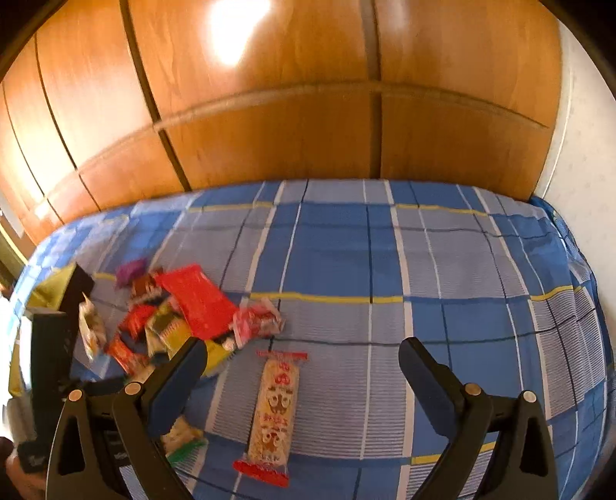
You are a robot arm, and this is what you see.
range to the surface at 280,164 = 0.386 m.
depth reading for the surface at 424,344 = 0.190 m.
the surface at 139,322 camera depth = 0.217 m.
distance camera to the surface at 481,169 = 0.315 m.
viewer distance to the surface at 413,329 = 0.202 m.
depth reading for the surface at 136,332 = 0.211 m.
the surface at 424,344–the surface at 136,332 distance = 0.300 m.
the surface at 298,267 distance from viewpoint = 0.265 m.
